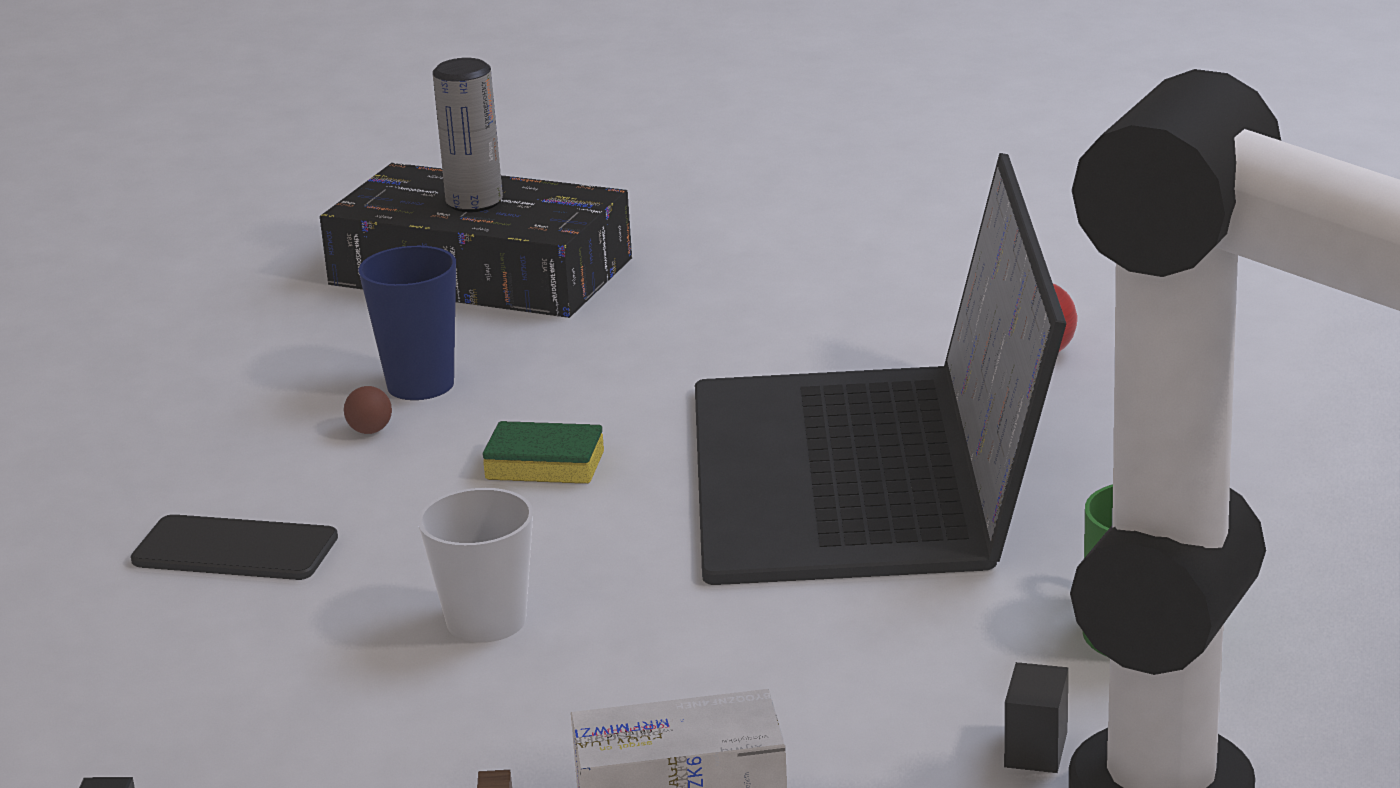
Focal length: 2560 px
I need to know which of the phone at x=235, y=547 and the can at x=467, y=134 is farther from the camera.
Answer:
The can.
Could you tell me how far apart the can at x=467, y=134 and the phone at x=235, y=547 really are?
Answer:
0.53 m.
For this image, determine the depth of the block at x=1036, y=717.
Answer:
1.64 m.
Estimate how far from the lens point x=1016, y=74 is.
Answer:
2.81 m.
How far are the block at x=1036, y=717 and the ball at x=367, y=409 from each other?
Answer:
0.70 m.
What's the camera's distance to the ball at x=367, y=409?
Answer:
2.10 m.
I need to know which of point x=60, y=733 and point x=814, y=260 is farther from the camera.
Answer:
Point x=814, y=260.
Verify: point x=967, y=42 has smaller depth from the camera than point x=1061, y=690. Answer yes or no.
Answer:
No.
